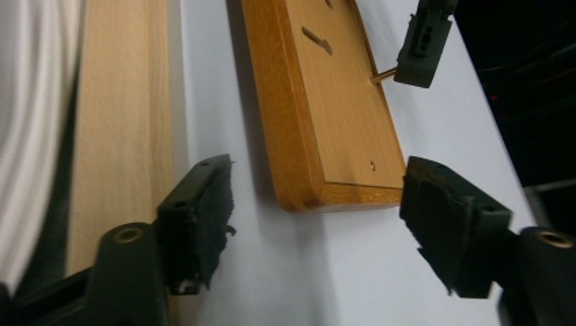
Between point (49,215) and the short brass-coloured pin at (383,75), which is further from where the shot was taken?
short brass-coloured pin at (383,75)
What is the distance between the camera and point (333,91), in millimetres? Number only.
173
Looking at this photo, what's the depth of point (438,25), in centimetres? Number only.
16.7
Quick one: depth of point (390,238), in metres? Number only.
0.198
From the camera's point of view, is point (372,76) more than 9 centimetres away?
Yes.
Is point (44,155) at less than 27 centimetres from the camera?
Yes.
